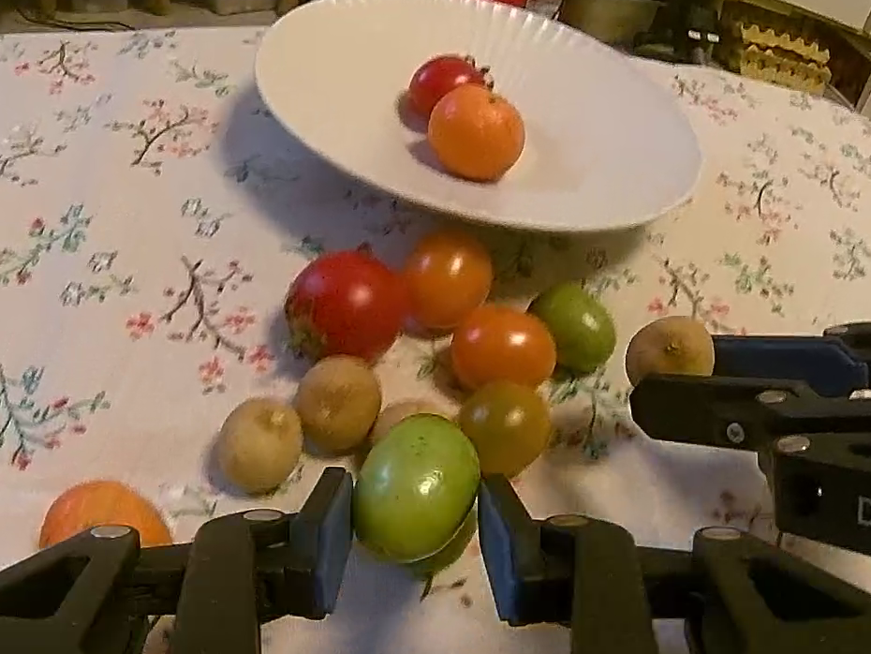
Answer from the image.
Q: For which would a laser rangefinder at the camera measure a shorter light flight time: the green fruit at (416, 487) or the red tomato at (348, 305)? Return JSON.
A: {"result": "the green fruit"}
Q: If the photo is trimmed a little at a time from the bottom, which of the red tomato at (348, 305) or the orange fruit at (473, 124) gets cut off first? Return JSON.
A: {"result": "the red tomato"}
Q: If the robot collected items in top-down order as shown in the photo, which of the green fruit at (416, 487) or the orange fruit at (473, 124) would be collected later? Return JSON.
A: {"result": "the green fruit"}
